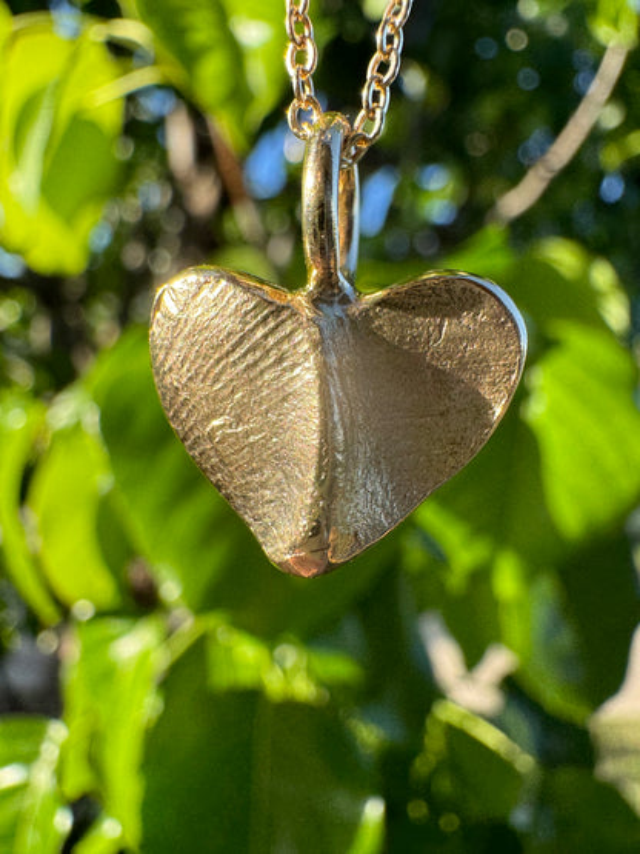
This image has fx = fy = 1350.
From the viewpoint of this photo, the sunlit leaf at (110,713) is 28 centimetres away.
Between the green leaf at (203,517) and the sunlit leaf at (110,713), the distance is 5 centimetres.
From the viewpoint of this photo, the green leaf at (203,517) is 25 centimetres away.
